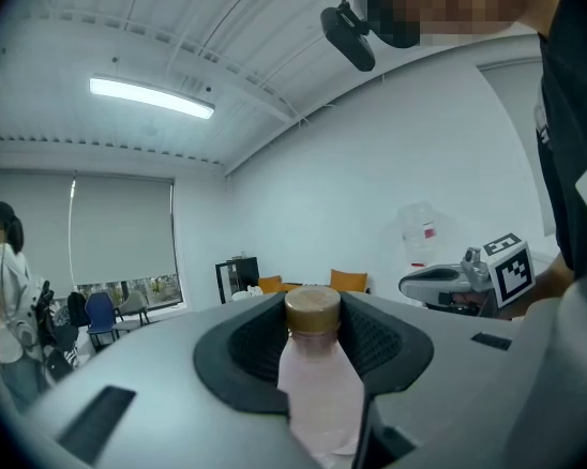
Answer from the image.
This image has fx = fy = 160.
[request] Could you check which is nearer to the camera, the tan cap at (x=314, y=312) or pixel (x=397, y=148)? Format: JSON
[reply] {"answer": "tan cap at (x=314, y=312)"}
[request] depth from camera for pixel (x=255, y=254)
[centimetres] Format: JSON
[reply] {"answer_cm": 295.2}
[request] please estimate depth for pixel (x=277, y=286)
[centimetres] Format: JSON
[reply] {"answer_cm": 235.8}
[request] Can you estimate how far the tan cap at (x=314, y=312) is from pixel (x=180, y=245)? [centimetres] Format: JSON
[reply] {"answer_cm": 333.8}
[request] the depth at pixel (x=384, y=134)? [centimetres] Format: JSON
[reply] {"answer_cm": 131.9}
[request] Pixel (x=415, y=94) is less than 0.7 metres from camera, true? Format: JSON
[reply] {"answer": false}
